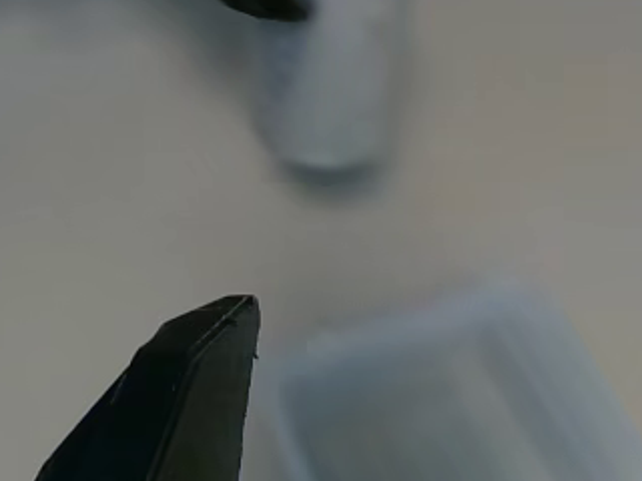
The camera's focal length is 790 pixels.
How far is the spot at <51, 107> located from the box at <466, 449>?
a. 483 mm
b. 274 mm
b
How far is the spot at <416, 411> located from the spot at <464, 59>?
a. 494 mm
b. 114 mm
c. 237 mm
c
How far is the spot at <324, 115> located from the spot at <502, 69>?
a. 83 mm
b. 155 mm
b
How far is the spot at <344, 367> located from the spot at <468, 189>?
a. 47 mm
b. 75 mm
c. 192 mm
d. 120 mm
d
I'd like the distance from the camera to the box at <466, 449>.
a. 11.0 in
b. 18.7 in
a
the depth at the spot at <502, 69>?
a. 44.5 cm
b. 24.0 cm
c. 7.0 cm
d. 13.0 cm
a
